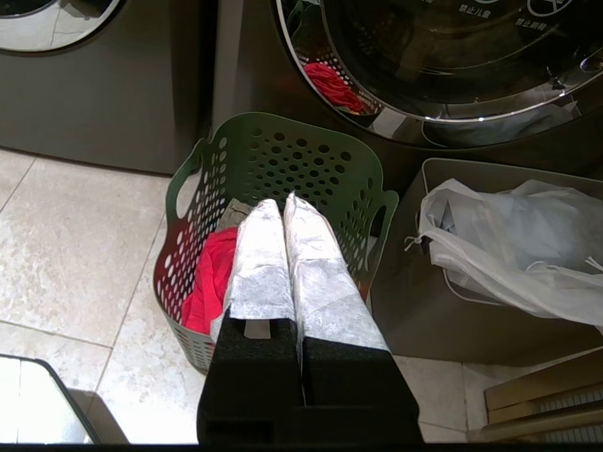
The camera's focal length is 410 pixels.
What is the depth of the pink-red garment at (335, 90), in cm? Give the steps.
Actual size ≈ 10.9 cm
Edges: (311, 63), (355, 113)
Size in pixels = √((355 - 311)² + (113 - 63)²) = 67 px
Distance = focal length · actual size / size in pixels = 410 · 10.9 / 67 = 66.7 cm
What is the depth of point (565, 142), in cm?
63.5
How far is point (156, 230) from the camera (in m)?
0.872
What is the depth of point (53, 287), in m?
0.774
